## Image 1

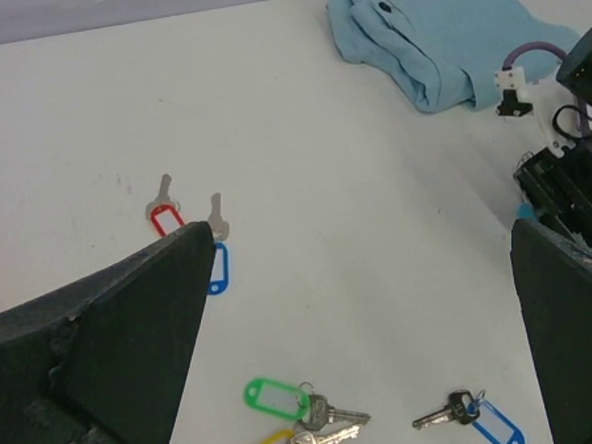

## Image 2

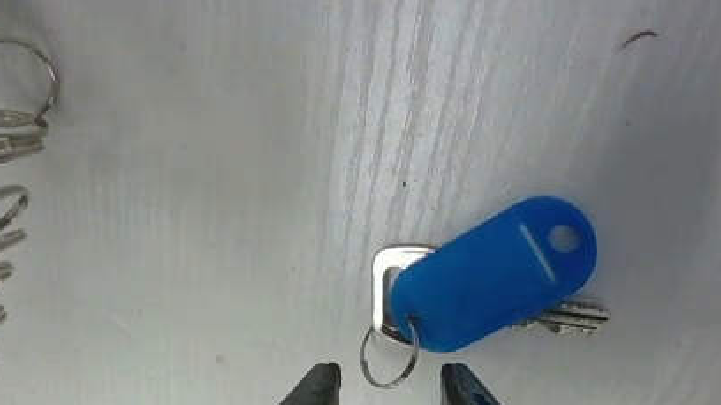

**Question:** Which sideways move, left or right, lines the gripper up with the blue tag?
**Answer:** Right

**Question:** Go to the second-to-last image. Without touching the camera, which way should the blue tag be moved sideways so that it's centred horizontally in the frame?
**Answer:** Left

